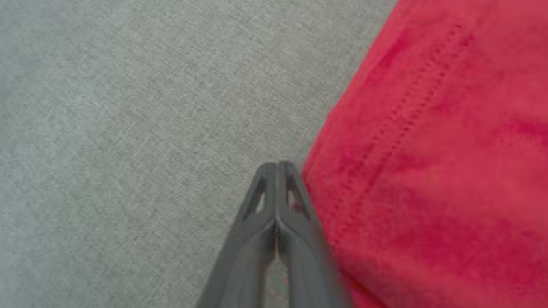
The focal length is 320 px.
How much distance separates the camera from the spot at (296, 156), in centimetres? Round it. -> 13 cm.
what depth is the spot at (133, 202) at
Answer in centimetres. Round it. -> 14 cm.
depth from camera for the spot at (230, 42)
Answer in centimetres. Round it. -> 15 cm.
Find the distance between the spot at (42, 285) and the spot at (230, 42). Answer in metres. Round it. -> 0.14 m.
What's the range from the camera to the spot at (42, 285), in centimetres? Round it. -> 14 cm.
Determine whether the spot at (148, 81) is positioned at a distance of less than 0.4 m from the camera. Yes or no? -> Yes.
